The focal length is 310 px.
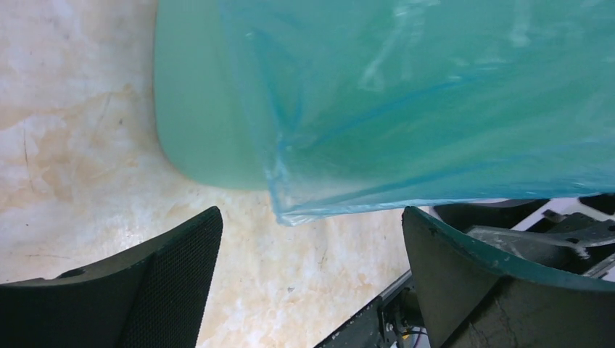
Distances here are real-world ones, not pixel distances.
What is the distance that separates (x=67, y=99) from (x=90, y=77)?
0.021m

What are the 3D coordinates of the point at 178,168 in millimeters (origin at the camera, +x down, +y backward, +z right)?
(-4, -241, -104)

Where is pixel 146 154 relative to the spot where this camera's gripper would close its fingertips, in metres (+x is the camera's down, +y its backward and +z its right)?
(-0.034, -0.076, -0.120)

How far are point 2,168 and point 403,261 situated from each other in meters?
0.588

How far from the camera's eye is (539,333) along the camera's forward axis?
2.37 inches

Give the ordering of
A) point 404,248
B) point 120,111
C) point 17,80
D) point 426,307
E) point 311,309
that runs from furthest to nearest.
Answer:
point 404,248 > point 311,309 > point 120,111 > point 17,80 > point 426,307

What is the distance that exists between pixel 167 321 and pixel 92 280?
34 millimetres

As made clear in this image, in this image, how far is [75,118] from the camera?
0.627 feet

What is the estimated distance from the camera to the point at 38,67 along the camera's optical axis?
179mm

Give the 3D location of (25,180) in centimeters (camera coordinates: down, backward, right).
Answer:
(0.4, -17.0, -15.8)

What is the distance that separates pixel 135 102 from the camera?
0.726 ft

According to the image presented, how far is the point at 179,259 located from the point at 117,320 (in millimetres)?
32

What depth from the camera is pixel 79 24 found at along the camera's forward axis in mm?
197

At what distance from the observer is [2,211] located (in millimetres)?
162

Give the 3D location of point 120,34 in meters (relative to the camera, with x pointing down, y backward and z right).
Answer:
(-0.097, -0.216, -0.134)

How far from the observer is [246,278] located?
291 mm

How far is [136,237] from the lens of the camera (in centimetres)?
21.5

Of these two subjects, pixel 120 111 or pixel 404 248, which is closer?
pixel 120 111

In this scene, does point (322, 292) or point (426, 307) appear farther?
point (322, 292)

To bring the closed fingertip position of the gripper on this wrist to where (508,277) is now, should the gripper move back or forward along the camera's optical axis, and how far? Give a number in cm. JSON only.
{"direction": "back", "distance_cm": 8.0}

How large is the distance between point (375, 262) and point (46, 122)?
45.4 centimetres

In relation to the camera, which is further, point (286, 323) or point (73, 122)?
point (286, 323)

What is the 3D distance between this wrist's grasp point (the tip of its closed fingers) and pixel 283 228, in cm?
19.5

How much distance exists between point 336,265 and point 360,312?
100 millimetres

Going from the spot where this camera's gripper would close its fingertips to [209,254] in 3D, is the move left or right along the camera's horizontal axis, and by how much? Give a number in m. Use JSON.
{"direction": "left", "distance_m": 0.043}

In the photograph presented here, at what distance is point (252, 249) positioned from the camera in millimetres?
300

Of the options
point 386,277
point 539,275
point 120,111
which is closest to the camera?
point 539,275
